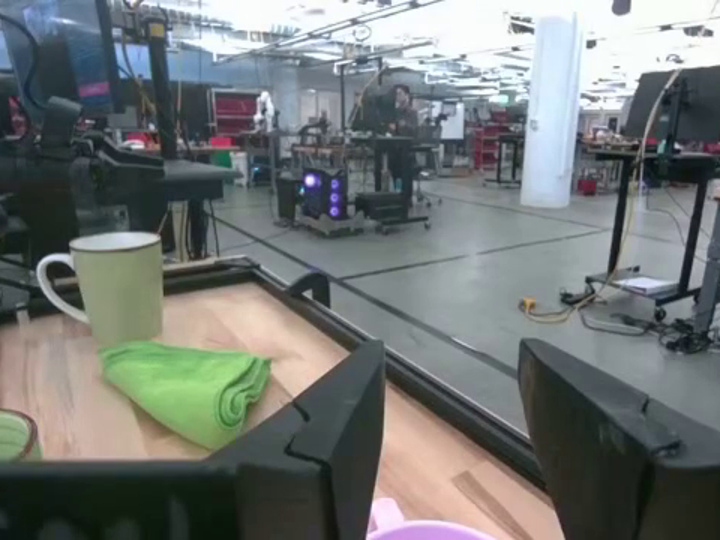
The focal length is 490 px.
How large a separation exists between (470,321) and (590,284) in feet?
3.53

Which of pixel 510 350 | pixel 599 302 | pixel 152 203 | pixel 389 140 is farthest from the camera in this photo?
pixel 389 140

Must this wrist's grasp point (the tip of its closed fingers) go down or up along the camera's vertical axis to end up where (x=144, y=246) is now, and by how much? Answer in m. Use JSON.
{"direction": "up", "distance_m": 0.043}

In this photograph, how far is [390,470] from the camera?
37.5 centimetres

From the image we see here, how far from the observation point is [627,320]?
2.71 m

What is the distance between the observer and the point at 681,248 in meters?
3.81

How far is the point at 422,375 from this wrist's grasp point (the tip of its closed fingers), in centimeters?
39.0

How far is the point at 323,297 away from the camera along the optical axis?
2.424ft

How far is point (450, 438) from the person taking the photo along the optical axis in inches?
16.06

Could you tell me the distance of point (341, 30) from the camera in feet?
17.82

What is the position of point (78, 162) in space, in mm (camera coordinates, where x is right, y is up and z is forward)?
(-320, 123, 584)

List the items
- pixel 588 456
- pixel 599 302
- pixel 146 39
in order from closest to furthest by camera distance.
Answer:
1. pixel 588 456
2. pixel 146 39
3. pixel 599 302

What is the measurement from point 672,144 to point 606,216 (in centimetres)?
310.7

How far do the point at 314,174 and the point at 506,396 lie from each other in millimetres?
3149

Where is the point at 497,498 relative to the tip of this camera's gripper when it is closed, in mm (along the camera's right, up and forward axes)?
(78, -146, 233)

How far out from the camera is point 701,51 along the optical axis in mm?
4591

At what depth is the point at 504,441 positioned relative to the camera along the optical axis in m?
0.38

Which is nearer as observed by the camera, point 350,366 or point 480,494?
point 350,366

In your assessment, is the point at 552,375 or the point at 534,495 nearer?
the point at 552,375

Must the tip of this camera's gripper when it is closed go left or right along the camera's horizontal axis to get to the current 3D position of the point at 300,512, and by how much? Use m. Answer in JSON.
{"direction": "left", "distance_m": 0.027}

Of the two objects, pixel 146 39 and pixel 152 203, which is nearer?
pixel 152 203

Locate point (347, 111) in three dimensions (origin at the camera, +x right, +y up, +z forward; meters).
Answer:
(-0.126, 1.715, 5.309)

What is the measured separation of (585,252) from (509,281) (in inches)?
47.39

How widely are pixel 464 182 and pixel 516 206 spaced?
74.7cm

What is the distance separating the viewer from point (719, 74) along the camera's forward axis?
2.46 meters

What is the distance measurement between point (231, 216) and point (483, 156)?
3100 mm

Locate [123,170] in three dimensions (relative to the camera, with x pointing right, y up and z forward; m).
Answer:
(-0.294, 0.125, 0.635)
